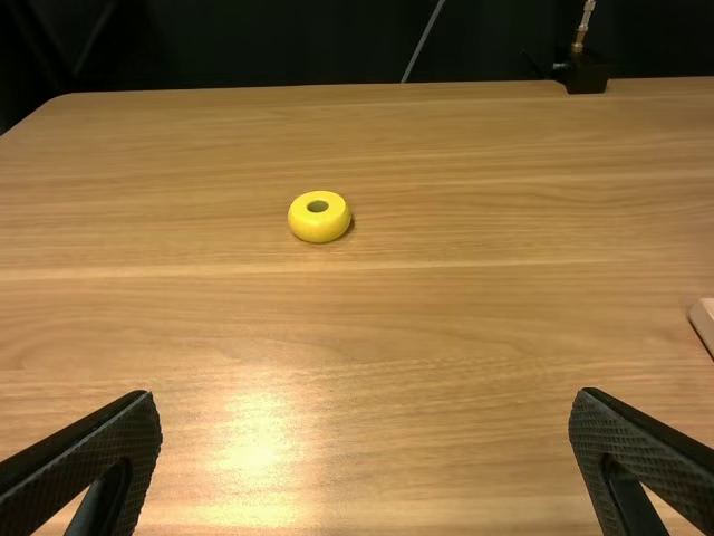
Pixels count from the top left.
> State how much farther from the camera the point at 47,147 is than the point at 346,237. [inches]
Approximately 4.8 in
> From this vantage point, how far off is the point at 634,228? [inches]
Approximately 13.3 in
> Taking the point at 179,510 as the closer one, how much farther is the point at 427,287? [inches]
Approximately 4.0 in
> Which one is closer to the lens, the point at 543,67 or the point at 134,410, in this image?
The point at 134,410
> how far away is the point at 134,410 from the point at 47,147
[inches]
Approximately 20.0 in
